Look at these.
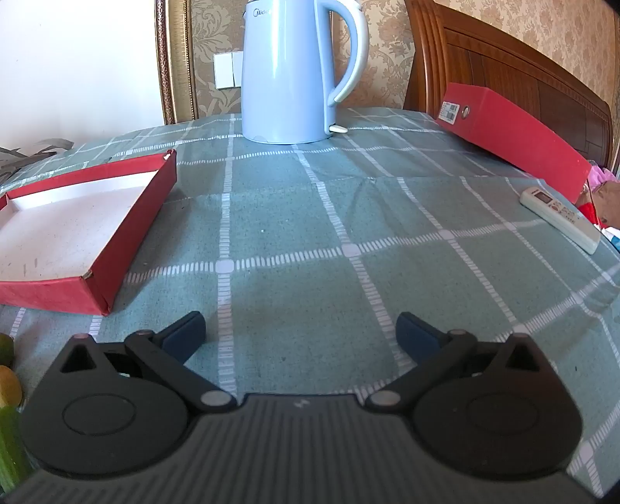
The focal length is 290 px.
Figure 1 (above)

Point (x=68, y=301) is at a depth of 0.138 metres.
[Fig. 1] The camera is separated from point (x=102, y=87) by 0.560 metres.
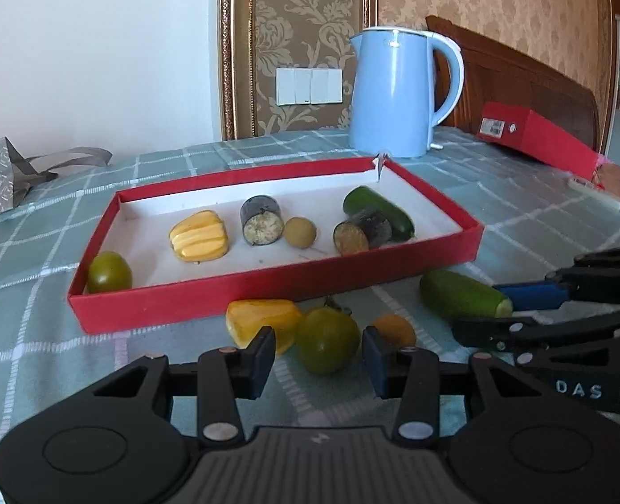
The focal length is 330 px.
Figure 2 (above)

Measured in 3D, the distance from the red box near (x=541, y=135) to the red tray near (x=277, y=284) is 0.682 metres.
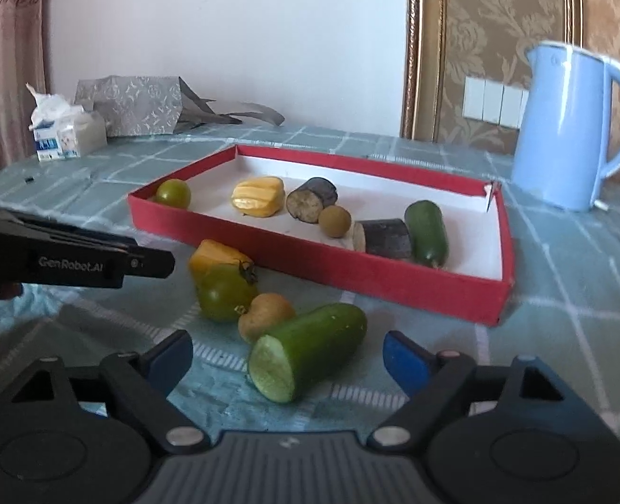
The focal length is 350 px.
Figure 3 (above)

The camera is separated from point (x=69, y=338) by 0.177 metres.
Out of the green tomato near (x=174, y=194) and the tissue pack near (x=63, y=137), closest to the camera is the green tomato.
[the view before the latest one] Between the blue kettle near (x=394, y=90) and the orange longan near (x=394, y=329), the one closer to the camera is the orange longan.
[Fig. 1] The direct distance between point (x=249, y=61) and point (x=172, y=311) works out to 0.371 metres.
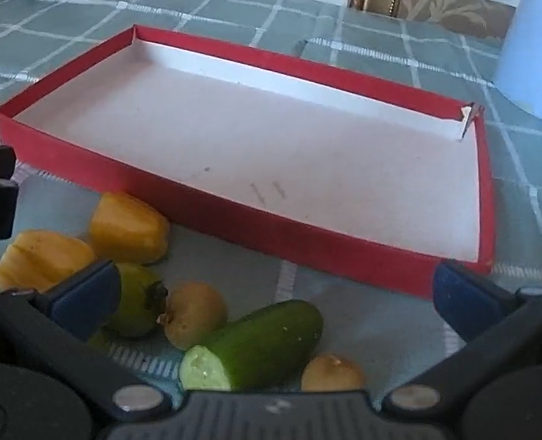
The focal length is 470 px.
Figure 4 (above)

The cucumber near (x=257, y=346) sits 0.182 metres from the camera.
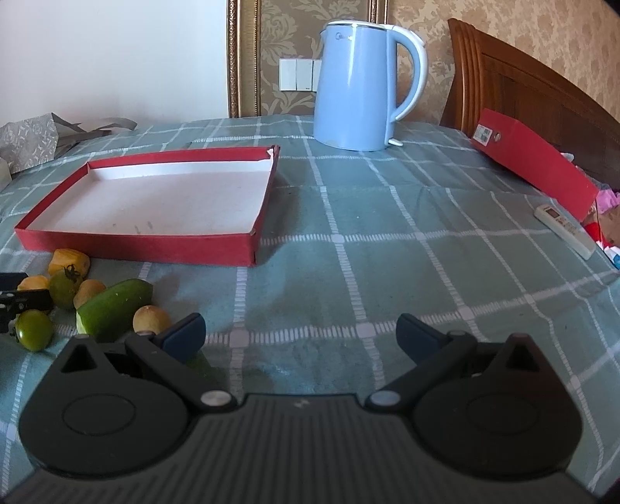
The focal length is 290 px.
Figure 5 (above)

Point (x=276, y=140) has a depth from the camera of 0.492 metres.
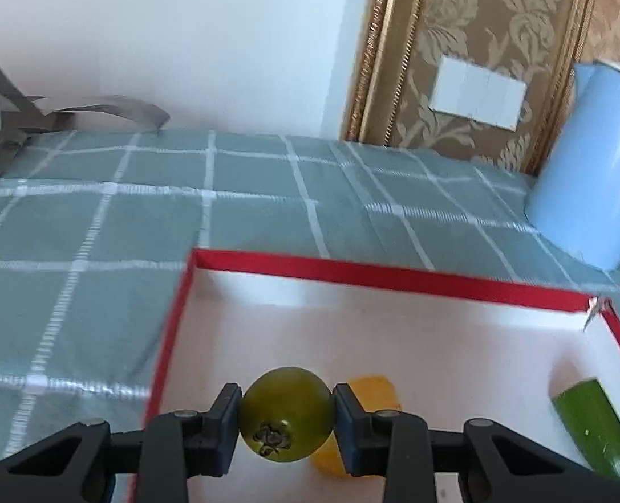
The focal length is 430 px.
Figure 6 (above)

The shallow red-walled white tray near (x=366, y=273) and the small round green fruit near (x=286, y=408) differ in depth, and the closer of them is the small round green fruit.
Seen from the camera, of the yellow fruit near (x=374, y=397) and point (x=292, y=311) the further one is point (x=292, y=311).
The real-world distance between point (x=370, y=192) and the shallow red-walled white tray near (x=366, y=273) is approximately 0.191 metres.
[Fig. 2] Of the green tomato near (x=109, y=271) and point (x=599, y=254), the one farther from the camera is the green tomato near (x=109, y=271).
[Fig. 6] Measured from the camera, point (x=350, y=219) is 0.380 metres away.
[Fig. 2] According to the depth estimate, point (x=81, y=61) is 0.526 metres from the camera.
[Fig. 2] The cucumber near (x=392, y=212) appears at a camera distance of 0.279 metres.
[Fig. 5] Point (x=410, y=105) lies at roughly 0.416 metres from the camera.
